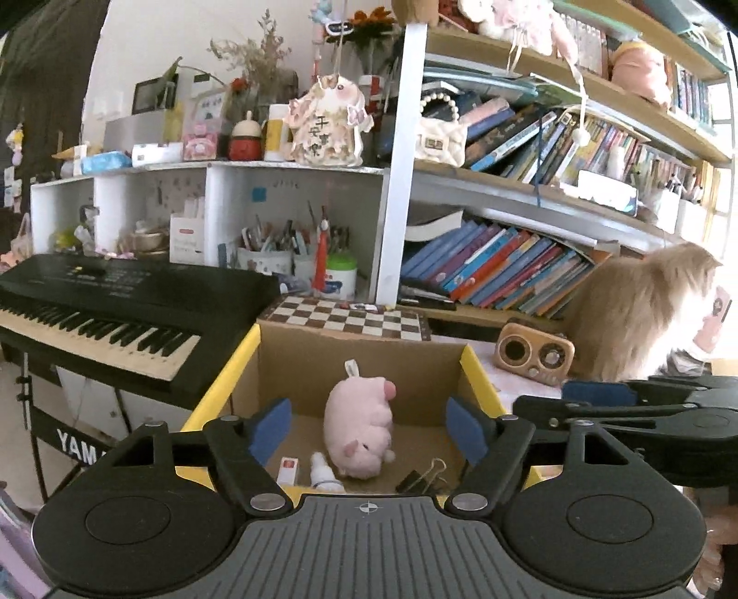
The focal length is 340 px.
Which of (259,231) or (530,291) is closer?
(530,291)

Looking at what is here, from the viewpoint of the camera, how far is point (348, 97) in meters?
0.52

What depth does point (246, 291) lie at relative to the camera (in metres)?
0.62

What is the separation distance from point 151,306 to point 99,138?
32.45 inches

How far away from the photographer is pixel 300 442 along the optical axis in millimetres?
353

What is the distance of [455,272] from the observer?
717mm

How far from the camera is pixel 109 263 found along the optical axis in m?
0.66

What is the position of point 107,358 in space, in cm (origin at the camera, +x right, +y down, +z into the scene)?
(-40.4, 6.2, 41.3)

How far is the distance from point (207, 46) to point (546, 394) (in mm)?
1233

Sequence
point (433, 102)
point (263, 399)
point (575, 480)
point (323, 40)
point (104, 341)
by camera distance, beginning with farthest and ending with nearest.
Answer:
point (323, 40) → point (433, 102) → point (104, 341) → point (263, 399) → point (575, 480)

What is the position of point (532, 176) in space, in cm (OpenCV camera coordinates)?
(34.7, -30.4, 63.3)

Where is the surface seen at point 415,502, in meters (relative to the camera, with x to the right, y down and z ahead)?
(0.009, 0.036, 0.060)

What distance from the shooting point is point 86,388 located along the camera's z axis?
87.4 centimetres

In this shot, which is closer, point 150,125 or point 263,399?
point 263,399

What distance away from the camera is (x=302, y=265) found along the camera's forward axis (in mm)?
809

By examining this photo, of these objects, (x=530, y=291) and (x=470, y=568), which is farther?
(x=530, y=291)

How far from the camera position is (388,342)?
365mm

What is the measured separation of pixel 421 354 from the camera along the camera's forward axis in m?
0.37

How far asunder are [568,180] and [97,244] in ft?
3.90

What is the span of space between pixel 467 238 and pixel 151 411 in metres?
1.03

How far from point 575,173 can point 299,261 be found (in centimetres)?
67.7

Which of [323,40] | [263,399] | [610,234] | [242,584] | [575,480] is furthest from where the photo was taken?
[610,234]

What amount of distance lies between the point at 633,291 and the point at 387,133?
0.54 metres
